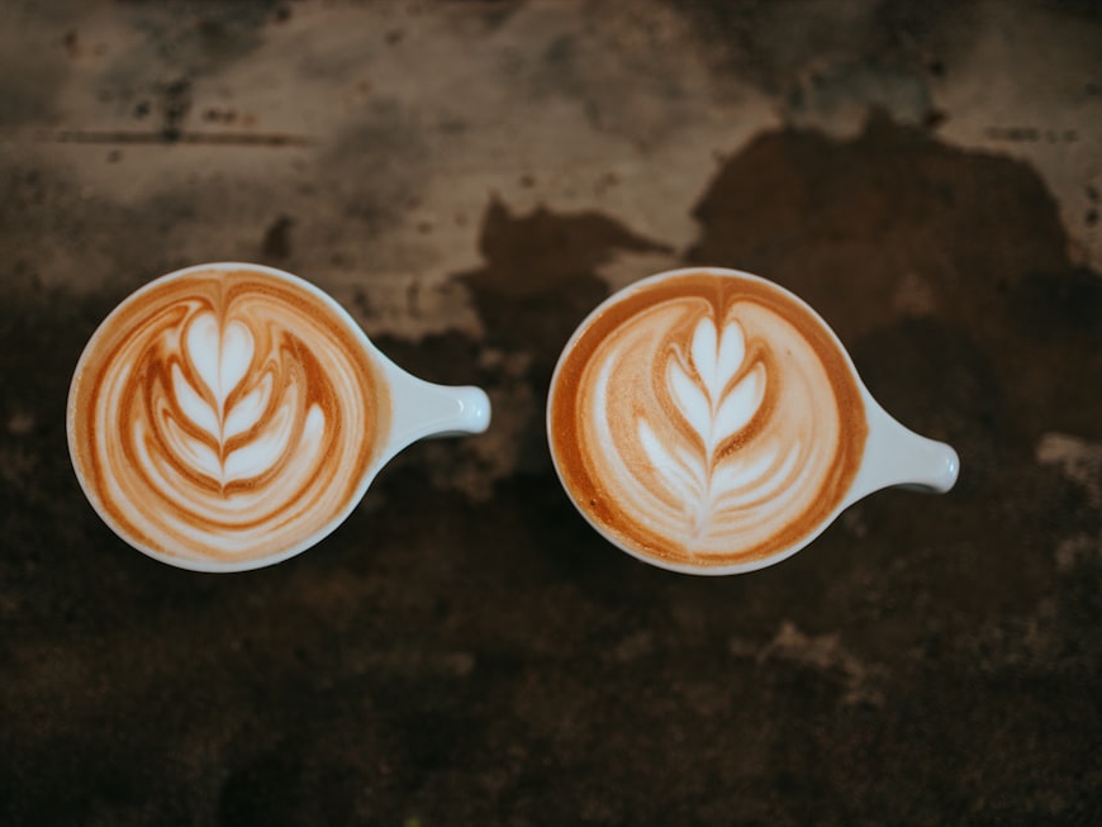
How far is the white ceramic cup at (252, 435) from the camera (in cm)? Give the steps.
Edge pixels: (65, 416), (492, 416)
True size ≈ 13.0 cm
Size in the image = 492 − 65 = 427 px
Focal length ≈ 1550 px
Distance = focal length × true size ÷ size in the image = 1550 × 13.0 ÷ 427 = 47.2 cm
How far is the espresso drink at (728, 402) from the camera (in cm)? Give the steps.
Edge pixels: (548, 420), (867, 420)
True size ≈ 9.8 cm
Size in the image = 867 − 548 = 319 px
Distance = focal length × true size ÷ size in the image = 1550 × 9.8 ÷ 319 = 47.6 cm
